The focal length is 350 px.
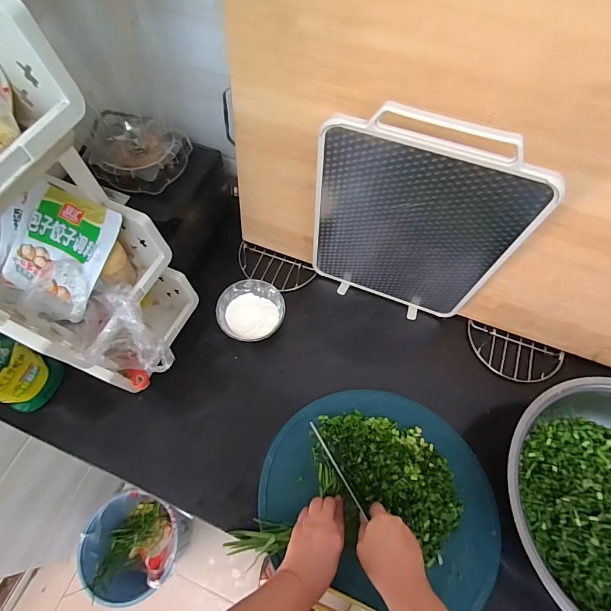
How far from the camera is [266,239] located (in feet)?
2.410

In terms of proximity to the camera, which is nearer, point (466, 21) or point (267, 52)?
point (466, 21)

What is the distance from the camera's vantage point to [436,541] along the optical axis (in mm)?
513

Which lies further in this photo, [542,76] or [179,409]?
[179,409]

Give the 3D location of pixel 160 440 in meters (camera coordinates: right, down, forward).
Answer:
(-0.245, 0.228, 0.598)

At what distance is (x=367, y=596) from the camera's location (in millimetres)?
472

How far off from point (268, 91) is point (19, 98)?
0.989ft

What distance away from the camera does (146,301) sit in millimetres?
682

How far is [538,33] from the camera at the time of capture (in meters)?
0.362

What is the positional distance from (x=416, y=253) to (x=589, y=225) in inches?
8.79

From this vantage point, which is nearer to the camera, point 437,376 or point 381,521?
point 381,521

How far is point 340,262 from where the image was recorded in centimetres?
68.0

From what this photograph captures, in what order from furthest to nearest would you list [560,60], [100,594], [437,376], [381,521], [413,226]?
[100,594] → [437,376] → [413,226] → [381,521] → [560,60]

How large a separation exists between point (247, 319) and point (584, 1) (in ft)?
1.915

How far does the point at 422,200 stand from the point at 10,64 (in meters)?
0.433

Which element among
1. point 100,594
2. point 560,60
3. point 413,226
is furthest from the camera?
point 100,594

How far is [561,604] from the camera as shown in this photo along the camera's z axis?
419 millimetres

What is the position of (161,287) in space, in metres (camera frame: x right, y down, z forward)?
(-0.282, -0.036, 0.695)

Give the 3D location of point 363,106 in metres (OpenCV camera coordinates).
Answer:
(0.077, -0.264, 0.470)

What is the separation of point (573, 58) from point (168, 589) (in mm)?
1593

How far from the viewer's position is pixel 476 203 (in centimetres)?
43.6

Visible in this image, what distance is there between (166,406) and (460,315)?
1.859 feet

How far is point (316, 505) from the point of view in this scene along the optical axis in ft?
1.637
